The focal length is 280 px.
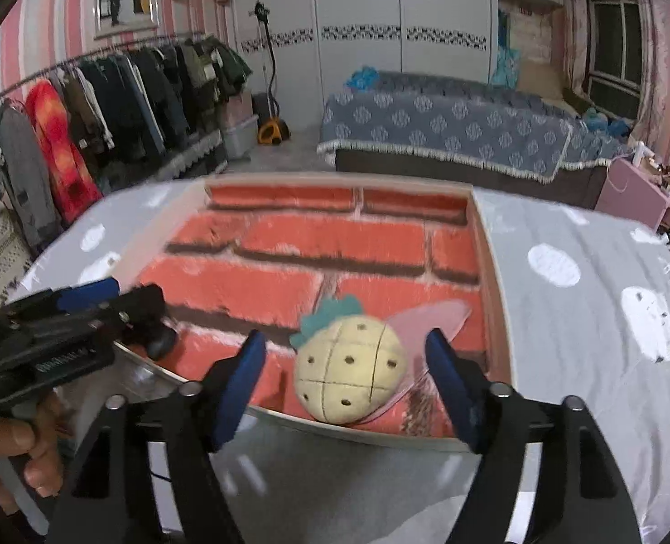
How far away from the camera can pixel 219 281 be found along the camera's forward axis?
23.1cm

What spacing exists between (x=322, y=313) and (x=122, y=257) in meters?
0.217

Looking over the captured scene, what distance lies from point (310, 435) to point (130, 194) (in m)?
0.516

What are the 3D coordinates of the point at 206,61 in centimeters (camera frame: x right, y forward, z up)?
(-97.9, 148.8, 155.9)

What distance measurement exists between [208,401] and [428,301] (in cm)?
16.6

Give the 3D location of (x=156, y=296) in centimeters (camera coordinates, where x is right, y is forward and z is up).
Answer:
(-13.0, 17.3, -1.9)

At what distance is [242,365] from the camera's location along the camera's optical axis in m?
0.091

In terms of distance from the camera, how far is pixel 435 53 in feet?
7.174

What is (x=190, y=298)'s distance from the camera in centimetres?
21.8

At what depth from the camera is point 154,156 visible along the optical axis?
4.312 feet

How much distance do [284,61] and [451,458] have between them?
3.547m

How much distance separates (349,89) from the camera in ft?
6.289

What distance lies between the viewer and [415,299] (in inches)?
7.90

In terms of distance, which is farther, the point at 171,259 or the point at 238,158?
the point at 238,158

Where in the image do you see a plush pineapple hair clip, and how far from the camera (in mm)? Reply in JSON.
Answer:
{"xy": [350, 374], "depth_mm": 120}

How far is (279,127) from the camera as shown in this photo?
266.8 cm

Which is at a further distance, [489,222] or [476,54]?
[476,54]
